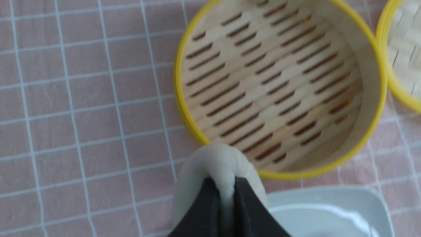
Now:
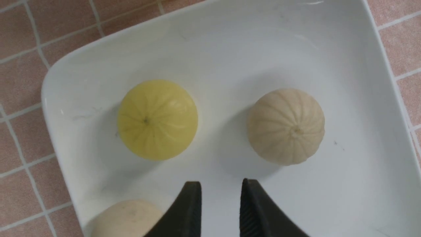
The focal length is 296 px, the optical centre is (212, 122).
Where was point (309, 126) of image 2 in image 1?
out of view
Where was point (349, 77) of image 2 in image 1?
out of view
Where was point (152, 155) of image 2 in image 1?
out of view
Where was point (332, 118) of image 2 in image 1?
out of view
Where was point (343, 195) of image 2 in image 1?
out of view
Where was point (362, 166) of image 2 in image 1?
out of view
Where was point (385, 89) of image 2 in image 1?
out of view
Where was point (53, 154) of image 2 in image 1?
out of view
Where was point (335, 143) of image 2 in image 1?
out of view
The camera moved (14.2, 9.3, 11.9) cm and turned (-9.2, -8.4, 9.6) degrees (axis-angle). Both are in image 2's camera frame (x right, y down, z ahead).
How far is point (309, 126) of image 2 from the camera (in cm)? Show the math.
In image 1: out of view, so can't triangulate
Estimated depth ≈ 18.8 cm
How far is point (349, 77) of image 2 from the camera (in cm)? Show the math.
In image 1: out of view, so can't triangulate
Estimated depth ≈ 22.3 cm
